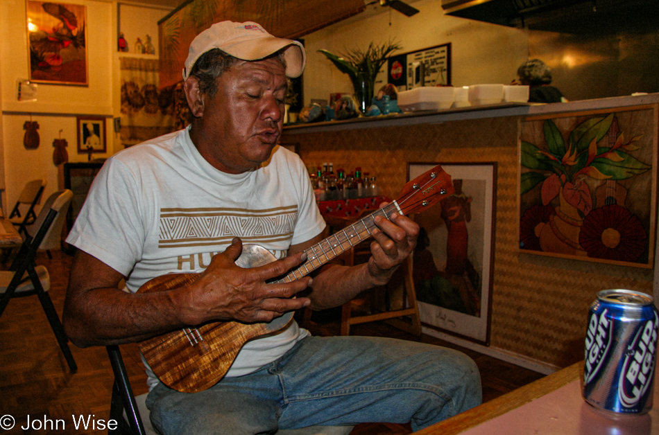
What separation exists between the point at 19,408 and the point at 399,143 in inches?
112

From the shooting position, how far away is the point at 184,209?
126 centimetres

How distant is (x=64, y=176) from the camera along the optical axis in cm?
661

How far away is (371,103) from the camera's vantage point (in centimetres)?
355

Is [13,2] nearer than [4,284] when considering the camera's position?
No

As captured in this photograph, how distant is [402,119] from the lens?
3.28 meters

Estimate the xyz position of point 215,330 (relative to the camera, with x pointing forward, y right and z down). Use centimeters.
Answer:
(119, -29, 29)

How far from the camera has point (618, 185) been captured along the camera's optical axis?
227cm

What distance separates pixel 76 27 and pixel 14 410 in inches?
261

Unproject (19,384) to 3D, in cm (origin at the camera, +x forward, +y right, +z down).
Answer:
(264, -177, 96)

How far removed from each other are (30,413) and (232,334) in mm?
1811

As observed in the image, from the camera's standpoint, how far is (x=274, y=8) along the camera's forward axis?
6.75 ft

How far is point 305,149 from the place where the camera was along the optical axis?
14.9ft

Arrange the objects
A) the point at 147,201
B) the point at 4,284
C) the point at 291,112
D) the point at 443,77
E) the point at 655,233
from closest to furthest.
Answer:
the point at 147,201, the point at 655,233, the point at 4,284, the point at 291,112, the point at 443,77

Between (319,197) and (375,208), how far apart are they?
1.38 feet

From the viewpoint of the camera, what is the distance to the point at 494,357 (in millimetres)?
2895

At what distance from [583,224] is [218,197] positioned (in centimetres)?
197

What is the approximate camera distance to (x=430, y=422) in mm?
1203

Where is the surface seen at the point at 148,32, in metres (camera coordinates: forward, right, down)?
(7.57, -2.95, -3.02)

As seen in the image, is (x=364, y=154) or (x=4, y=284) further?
(x=364, y=154)

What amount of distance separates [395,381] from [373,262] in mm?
322

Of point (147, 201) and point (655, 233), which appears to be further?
point (655, 233)

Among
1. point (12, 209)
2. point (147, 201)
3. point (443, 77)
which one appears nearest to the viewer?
point (147, 201)
